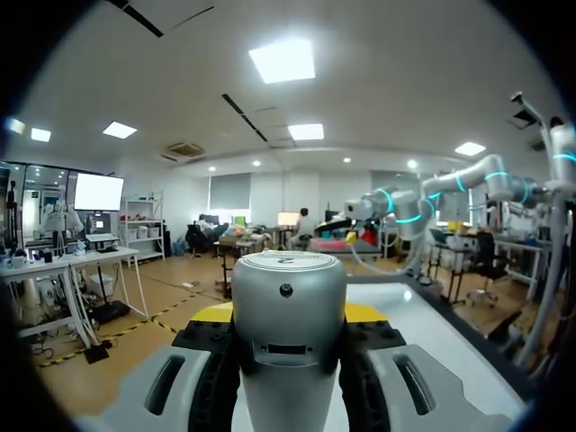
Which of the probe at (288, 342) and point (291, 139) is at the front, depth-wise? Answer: the probe at (288, 342)
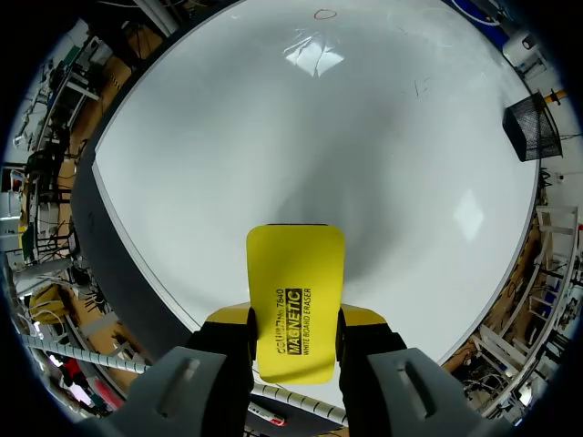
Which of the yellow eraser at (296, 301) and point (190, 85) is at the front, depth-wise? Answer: the yellow eraser at (296, 301)
